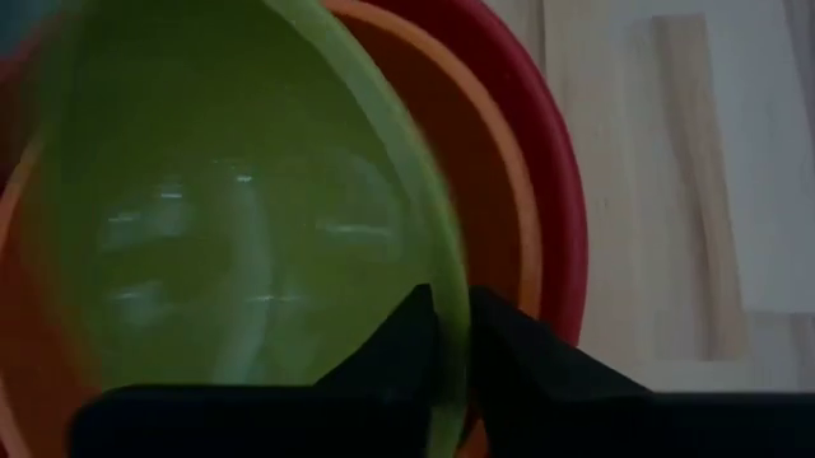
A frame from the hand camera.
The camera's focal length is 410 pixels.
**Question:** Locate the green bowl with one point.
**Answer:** x=243, y=229

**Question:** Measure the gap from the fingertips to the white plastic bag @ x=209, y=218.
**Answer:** There isn't a white plastic bag in this view.

